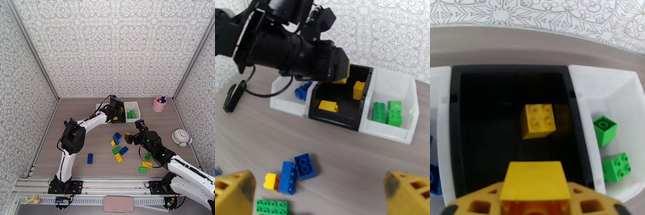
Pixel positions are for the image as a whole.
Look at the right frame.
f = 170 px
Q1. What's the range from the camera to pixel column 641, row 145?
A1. Roughly 0.201 meters from the viewpoint.

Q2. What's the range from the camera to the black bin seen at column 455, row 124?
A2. Roughly 0.125 meters from the viewpoint.

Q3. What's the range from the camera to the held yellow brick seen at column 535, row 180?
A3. Roughly 0.072 meters from the viewpoint.

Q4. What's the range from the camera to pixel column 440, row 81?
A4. Roughly 0.135 meters from the viewpoint.

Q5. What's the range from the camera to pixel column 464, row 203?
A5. Roughly 0.059 meters from the viewpoint.

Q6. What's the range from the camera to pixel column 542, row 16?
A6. Roughly 0.294 meters from the viewpoint.

